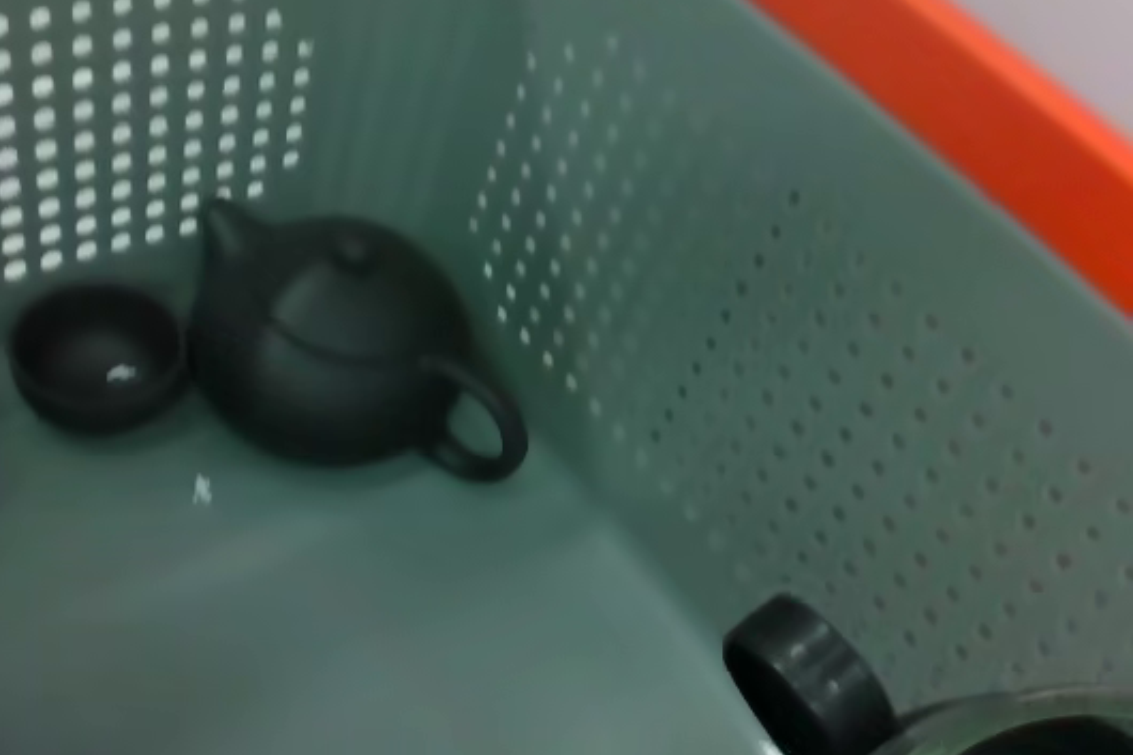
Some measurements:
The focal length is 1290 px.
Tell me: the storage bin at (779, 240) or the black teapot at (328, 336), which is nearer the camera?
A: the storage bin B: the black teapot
A

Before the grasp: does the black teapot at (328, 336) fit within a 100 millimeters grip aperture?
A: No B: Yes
B

